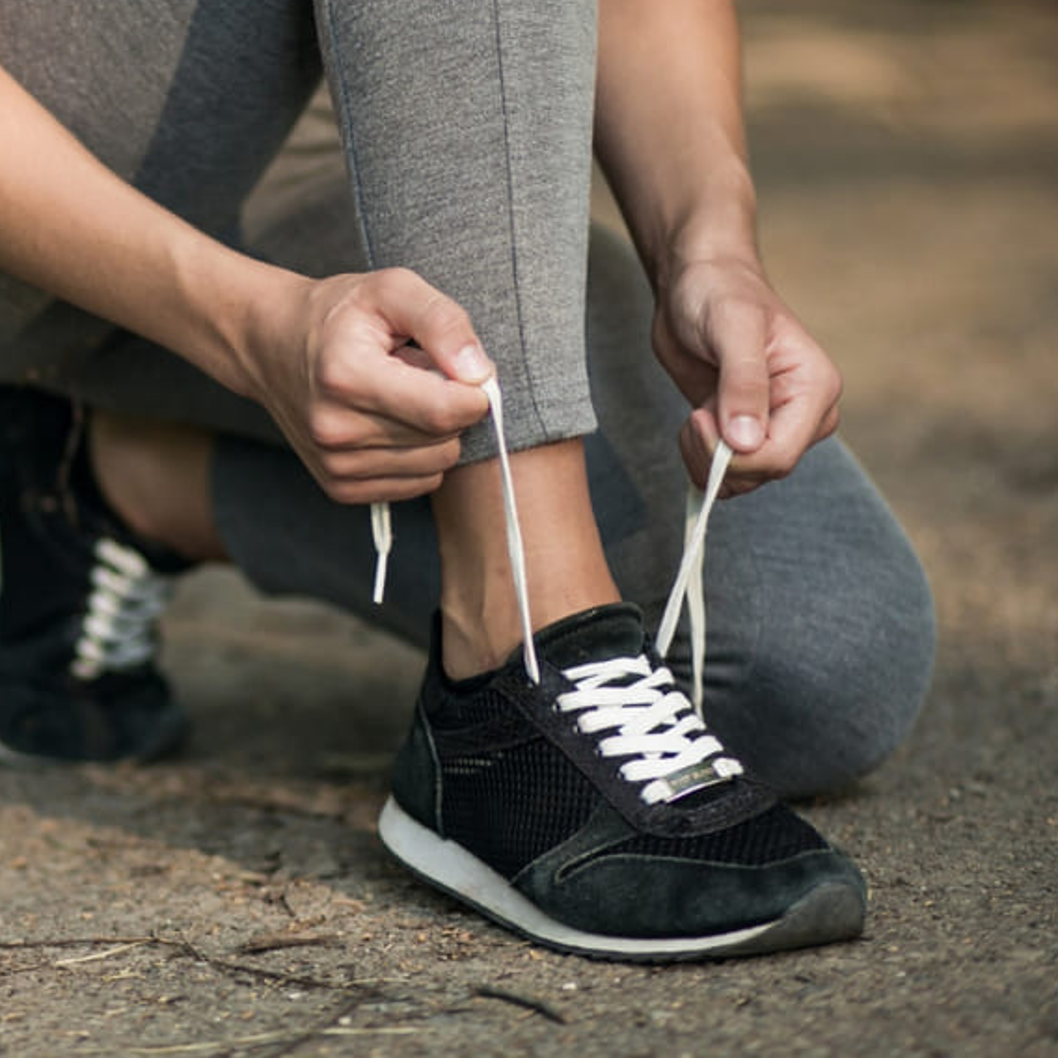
The black sneaker @ x=606, y=809 is how far from the camera? Answer in a sentence.
I'd estimate 1.41 m.
